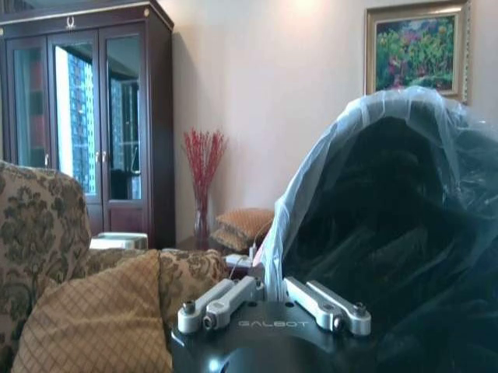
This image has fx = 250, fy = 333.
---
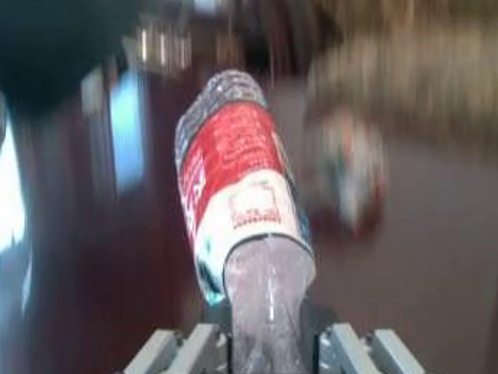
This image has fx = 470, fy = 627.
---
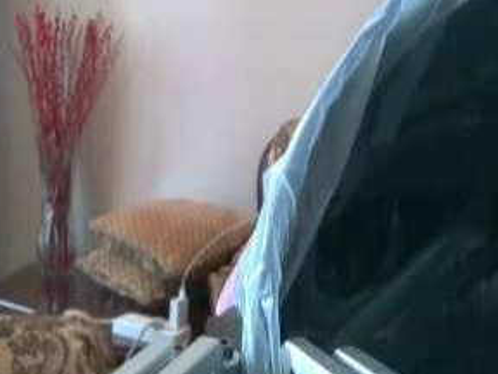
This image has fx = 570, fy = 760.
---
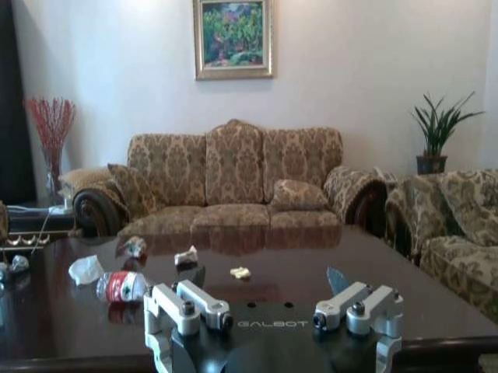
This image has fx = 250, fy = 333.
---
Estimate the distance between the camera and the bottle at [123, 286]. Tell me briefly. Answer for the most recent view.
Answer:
The camera is 77 centimetres from the bottle at [123, 286].
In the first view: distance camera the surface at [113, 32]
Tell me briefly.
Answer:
I'd estimate 214 centimetres.
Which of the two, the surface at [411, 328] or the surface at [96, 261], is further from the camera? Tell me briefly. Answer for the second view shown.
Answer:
the surface at [96, 261]
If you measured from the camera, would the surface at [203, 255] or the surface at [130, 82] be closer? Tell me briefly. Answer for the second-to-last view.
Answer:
The surface at [203, 255] is in front.
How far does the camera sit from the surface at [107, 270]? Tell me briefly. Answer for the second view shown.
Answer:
It's about 45 centimetres away.
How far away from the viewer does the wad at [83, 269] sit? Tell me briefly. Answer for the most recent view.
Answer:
It's roughly 91 centimetres from the lens.
